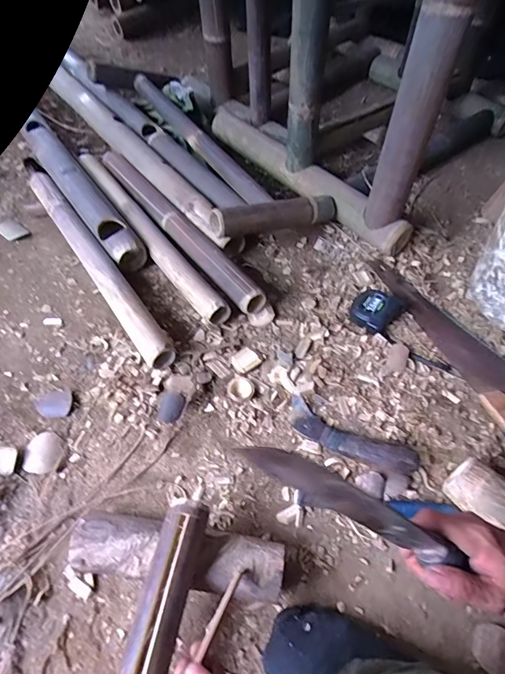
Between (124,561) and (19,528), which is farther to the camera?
(19,528)

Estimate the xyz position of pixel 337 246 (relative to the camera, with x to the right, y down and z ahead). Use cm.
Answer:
(19.2, -20.3, 91.4)

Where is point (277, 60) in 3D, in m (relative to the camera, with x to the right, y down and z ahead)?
(0.083, -0.885, 1.327)

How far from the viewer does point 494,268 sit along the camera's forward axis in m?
0.724

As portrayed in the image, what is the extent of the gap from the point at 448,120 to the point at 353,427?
1.083 meters

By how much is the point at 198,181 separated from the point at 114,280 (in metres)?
0.361

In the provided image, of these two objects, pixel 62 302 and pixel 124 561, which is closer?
pixel 124 561

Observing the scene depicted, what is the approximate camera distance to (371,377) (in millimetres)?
711

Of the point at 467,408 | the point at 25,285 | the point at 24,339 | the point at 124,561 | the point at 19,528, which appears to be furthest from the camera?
the point at 25,285

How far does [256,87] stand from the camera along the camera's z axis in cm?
103.7

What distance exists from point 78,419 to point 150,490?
17.9cm

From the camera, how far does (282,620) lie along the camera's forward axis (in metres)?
0.486

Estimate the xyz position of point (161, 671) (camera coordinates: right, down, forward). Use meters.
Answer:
(-0.095, 0.351, 0.412)

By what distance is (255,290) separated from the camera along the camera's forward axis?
75.5 cm

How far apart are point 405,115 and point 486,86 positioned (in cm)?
80.2

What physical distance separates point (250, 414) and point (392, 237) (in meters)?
0.477

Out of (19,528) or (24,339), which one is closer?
(19,528)

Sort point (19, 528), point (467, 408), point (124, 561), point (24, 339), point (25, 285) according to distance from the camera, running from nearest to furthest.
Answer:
point (124, 561) → point (19, 528) → point (467, 408) → point (24, 339) → point (25, 285)

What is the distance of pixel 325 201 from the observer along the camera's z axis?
2.997ft

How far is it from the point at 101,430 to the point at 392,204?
68.6 centimetres

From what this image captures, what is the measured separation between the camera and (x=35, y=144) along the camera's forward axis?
3.540 feet

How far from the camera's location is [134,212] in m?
0.918

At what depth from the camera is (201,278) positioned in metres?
0.785
